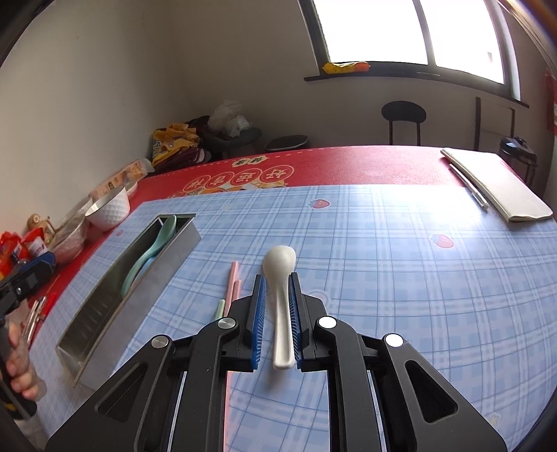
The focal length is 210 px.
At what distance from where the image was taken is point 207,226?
13.24 inches

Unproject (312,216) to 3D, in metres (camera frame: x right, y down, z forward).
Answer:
(0.052, -0.020, 0.293)

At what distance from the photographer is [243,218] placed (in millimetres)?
329

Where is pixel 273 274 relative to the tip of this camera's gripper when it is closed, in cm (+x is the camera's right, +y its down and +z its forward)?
(-0.2, 0.6, 8.1)

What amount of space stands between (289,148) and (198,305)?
95.5 cm

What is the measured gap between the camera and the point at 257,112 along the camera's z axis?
114.5 cm

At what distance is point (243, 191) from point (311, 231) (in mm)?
192

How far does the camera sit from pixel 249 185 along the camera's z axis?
42.4 centimetres

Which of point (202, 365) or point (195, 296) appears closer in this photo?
point (202, 365)

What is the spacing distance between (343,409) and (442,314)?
163 mm

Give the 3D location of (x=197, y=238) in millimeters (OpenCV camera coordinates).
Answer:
(-114, 11, 305)

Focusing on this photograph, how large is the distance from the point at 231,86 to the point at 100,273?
1232mm

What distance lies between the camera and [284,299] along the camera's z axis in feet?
0.641

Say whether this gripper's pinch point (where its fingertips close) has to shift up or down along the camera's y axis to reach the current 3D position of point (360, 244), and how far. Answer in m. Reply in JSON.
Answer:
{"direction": "up", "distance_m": 0.022}

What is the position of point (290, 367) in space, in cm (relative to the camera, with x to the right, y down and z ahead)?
(1.1, 9.8, 13.2)

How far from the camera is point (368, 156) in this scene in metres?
0.412

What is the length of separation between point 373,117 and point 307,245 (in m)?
1.084

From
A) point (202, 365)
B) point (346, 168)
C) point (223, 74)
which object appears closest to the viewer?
point (202, 365)

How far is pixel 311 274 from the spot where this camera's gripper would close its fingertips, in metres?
0.094

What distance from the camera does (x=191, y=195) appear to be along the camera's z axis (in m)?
0.459

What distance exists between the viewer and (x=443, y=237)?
198mm

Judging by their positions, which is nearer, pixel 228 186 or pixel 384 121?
pixel 228 186

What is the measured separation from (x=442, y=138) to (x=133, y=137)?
1683 millimetres

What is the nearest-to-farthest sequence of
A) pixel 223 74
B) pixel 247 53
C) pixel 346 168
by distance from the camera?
pixel 346 168
pixel 247 53
pixel 223 74

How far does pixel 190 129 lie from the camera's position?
974mm

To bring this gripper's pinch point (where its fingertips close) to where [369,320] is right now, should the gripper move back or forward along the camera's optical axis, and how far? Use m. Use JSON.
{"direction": "forward", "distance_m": 0.030}
